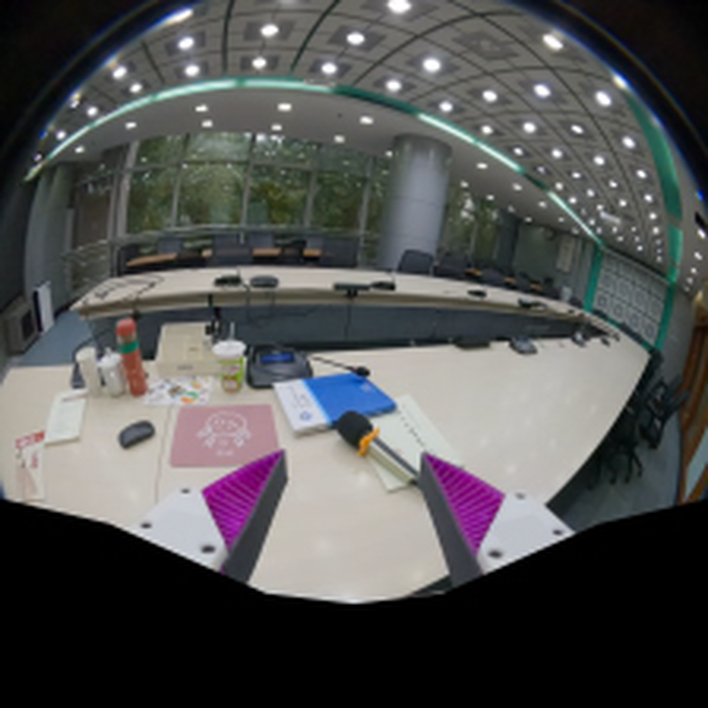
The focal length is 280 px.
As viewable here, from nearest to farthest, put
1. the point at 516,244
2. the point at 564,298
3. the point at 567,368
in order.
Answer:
1. the point at 567,368
2. the point at 564,298
3. the point at 516,244

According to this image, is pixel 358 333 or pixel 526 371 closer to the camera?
pixel 526 371

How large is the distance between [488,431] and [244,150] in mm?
5575

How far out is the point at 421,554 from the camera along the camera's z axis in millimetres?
378

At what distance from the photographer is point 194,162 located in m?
3.419

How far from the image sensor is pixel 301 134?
3.745 metres

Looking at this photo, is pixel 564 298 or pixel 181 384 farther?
pixel 564 298

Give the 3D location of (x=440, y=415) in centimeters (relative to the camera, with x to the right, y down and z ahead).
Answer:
(25.5, 18.4, 77.6)

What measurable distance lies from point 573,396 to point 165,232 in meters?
5.724

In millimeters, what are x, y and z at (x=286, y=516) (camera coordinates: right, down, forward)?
(-124, 296, 427)

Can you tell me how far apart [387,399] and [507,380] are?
614 mm

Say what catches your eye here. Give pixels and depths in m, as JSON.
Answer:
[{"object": "blue box", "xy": [330, 399], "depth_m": 0.733}, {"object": "pale table", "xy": [507, 396], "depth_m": 0.917}, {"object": "pink mat", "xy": [229, 434], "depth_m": 0.584}, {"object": "small dark mouse", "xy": [137, 434], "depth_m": 0.475}]

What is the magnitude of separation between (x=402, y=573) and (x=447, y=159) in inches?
195.96

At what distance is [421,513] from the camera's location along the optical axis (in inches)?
18.36

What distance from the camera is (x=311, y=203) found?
16.283 ft

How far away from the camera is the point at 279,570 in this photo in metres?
0.323

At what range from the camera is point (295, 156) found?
430.4 cm

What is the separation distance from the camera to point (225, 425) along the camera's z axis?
0.613 meters
